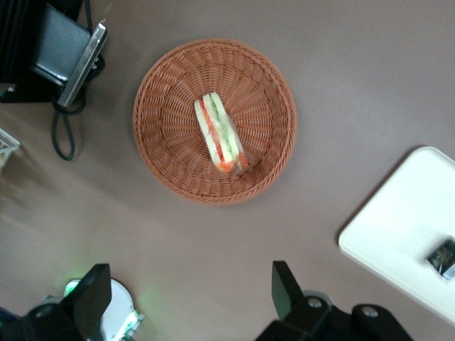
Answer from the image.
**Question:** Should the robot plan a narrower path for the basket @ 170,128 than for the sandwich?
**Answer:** no

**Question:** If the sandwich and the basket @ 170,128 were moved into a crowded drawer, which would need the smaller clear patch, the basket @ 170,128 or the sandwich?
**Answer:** the sandwich

